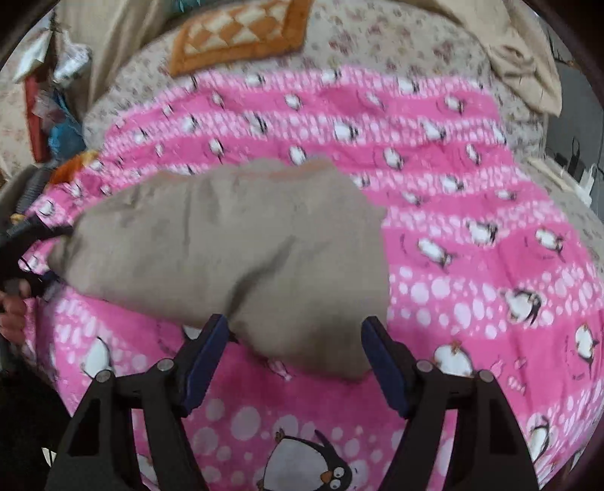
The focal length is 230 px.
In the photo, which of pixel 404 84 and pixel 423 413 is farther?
pixel 404 84

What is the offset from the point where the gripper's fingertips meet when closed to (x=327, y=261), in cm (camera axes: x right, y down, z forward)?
(2.7, -3.4, 5.4)

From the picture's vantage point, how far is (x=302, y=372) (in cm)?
14.1

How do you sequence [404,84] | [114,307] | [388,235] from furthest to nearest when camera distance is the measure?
[404,84] > [388,235] > [114,307]

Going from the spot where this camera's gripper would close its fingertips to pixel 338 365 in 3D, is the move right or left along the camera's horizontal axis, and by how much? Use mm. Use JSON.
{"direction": "right", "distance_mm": 29}

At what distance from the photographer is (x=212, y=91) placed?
16.73 inches

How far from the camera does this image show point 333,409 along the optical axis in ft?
0.391

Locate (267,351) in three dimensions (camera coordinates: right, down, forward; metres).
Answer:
(-0.017, 0.064, 0.147)

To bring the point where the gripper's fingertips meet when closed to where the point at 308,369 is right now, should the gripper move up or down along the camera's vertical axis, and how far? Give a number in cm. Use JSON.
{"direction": "down", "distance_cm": 3.8}

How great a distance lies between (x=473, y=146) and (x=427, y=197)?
0.197 m

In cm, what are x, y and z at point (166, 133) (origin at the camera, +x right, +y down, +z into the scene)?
(-33.1, -32.7, 47.8)

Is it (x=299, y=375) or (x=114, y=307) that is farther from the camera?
(x=114, y=307)

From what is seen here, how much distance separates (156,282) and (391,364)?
16.8cm

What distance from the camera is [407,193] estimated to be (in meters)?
0.333

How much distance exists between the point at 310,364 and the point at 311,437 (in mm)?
50

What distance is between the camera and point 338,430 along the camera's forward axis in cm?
10.8

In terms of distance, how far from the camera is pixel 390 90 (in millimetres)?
365

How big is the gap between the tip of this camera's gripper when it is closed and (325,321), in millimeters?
34

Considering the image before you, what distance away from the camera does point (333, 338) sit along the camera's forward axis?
0.147m

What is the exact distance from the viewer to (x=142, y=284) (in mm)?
158

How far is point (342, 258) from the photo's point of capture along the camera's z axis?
0.185 meters

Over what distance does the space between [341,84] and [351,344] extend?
1.523ft

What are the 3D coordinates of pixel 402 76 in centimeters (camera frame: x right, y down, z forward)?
(25.1, -41.0, 36.0)

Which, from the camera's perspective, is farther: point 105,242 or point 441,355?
point 105,242

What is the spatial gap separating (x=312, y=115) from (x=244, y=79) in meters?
0.197

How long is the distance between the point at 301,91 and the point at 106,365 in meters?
0.567

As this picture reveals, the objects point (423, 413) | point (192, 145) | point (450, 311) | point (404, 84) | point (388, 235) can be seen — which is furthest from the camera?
point (192, 145)
